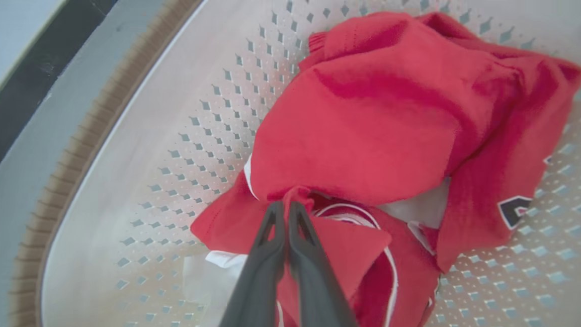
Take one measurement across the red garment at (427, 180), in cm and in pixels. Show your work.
True size ~ 15.3 cm
Edges: (284, 91), (510, 232)
Size in the image = sqrt((510 - 284)**2 + (232 - 91)**2) = 266 px
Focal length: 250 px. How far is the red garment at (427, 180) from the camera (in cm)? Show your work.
Distance = focal length * true size / size in the image = 250 * 15.3 / 266 = 14.4 cm
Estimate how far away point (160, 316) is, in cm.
15.4
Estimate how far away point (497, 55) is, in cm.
12.7
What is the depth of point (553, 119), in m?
0.119
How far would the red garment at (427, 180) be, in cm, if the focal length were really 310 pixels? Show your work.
Distance = focal length * true size / size in the image = 310 * 15.3 / 266 = 17.8 cm
